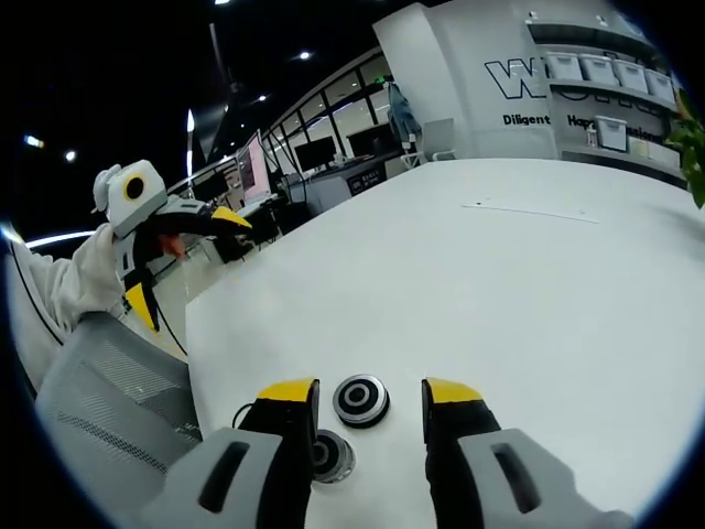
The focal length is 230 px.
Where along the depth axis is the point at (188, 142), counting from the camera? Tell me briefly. The depth at the point at (188, 142) is 9.9 feet.
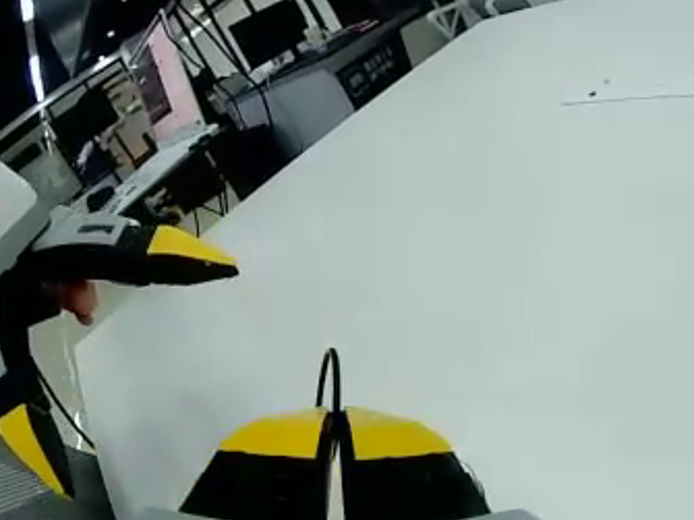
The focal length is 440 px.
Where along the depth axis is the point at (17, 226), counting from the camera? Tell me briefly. The depth at the point at (17, 226) is 0.6 feet.
